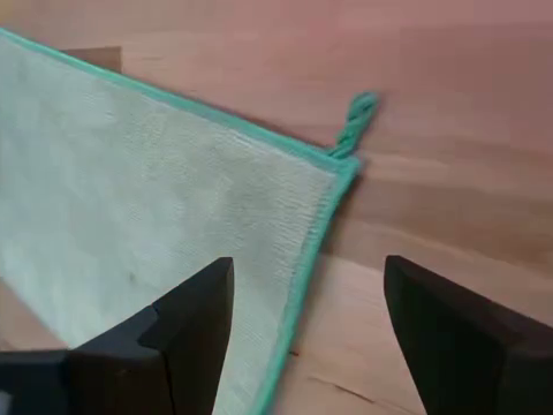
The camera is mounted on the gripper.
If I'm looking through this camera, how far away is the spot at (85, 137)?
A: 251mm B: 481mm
A
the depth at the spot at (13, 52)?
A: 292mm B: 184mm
A
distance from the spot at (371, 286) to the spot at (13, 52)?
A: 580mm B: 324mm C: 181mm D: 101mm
B
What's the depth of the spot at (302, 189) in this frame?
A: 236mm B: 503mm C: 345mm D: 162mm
D
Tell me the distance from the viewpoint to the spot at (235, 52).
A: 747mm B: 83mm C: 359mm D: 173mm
D
